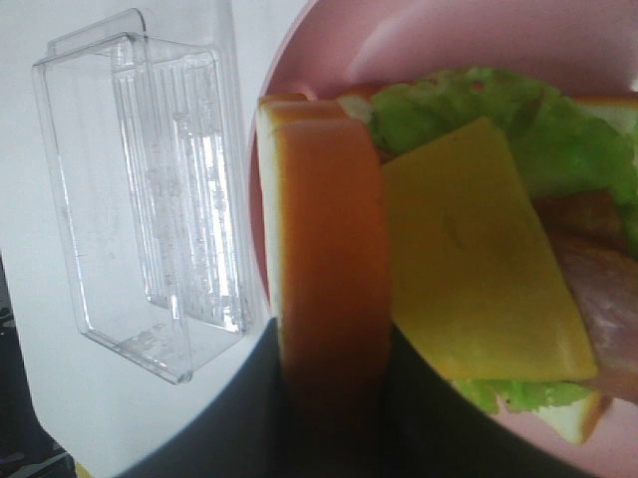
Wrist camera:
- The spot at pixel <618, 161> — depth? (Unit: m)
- I'd estimate 0.132 metres.
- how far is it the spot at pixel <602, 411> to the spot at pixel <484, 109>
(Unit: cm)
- Around 10.5 centimetres, point to point.
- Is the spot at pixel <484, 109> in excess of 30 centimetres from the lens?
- nope
